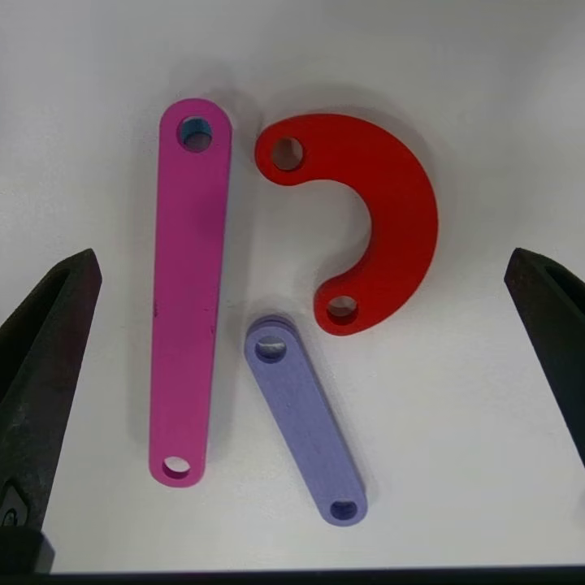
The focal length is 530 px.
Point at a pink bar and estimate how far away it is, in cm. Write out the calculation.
Location: (192, 171)
Opposite edges: (154, 291), (218, 294)
Apparent size = sqrt((218 - 154)**2 + (294 - 291)**2) = 64 px
Actual size ~ 1.9 cm
Distance from the camera = focal length * actual size / apparent size = 530 * 1.9 / 64 = 15.7 cm
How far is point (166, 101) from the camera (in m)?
0.150
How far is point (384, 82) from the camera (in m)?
0.146
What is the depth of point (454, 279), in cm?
16.5
